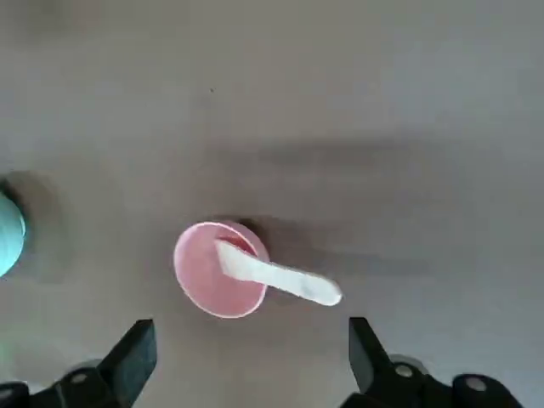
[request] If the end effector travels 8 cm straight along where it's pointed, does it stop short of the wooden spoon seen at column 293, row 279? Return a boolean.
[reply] true
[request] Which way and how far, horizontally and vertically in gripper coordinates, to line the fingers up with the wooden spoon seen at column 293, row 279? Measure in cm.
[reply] Move the gripper 2.7 cm to the right and 3.3 cm down.
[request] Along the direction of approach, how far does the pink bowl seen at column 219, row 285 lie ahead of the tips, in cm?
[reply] Close to 25.8 cm.
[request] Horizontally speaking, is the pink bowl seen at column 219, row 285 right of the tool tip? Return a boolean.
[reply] false
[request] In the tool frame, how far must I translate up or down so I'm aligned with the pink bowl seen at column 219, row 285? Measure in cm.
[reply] The up/down offset of the pink bowl seen at column 219, row 285 from the tool axis, in the gripper's own frame, is 7.8 cm down.
